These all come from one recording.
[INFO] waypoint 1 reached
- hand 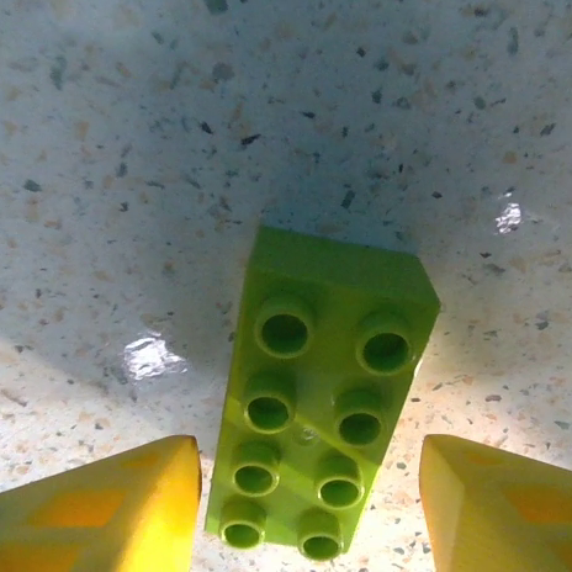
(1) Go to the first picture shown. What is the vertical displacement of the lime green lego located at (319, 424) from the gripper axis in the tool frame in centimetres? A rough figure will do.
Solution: up 1 centimeter
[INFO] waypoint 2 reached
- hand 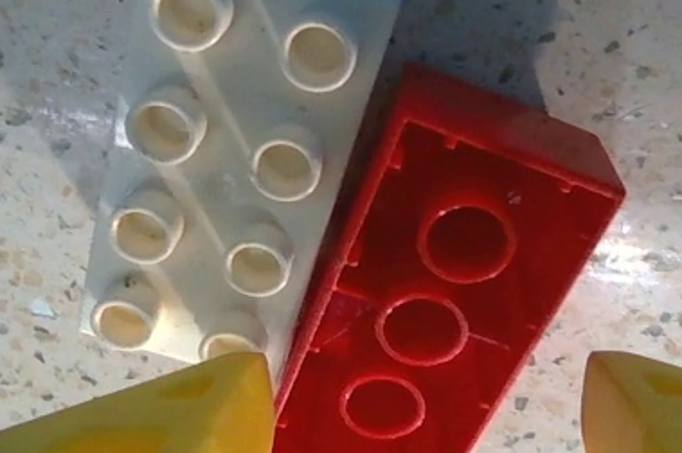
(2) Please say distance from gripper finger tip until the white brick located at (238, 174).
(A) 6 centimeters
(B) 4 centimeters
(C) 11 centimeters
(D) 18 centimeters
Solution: B
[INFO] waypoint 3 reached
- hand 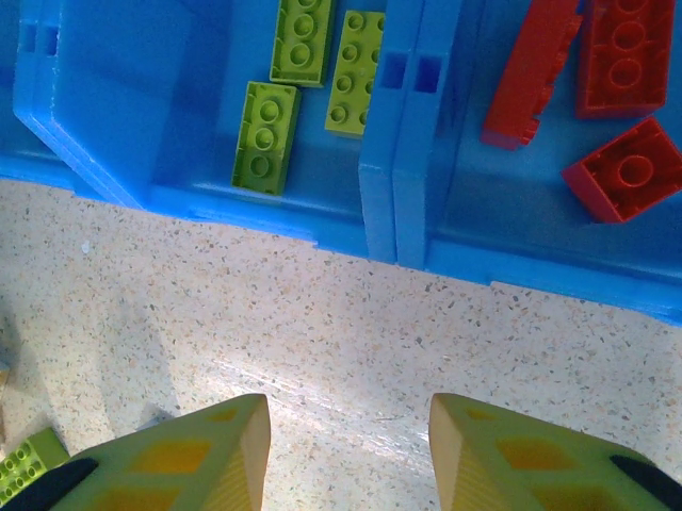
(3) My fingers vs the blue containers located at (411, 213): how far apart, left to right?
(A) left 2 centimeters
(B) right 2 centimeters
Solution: B
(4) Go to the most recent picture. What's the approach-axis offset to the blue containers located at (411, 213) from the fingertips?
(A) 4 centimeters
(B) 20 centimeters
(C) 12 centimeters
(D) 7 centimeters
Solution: D
